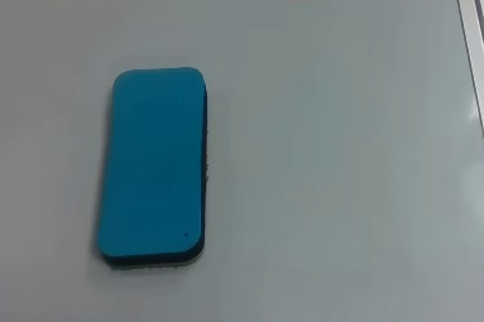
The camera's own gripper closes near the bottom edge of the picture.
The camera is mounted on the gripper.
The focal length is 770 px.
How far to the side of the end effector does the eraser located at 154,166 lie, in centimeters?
Left: 7.2 centimeters

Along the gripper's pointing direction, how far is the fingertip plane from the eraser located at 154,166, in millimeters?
307 millimeters

